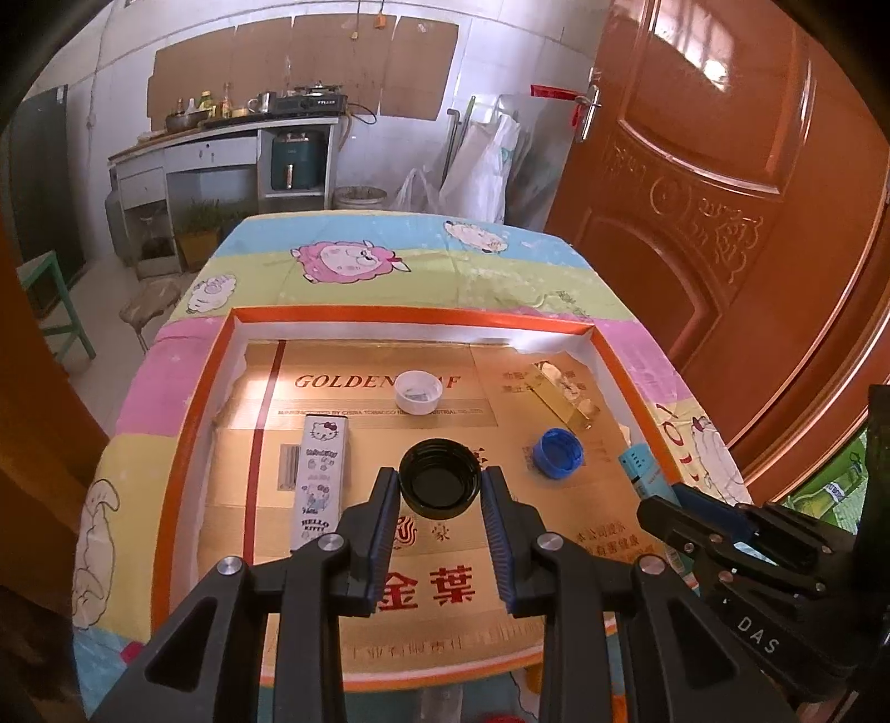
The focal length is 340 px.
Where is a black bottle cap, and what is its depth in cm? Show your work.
Position in the image: (440, 475)
Edges: (439, 439), (439, 519)
Size in pixels = 519 − 439 = 80 px
Real size ≈ 3.1 cm
Distance = focal length × real size / size in pixels = 340 × 3.1 / 80 = 13.2 cm
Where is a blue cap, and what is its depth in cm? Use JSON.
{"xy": [557, 452], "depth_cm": 20.4}
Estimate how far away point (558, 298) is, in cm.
37.3
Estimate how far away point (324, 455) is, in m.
0.168
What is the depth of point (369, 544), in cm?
7.8
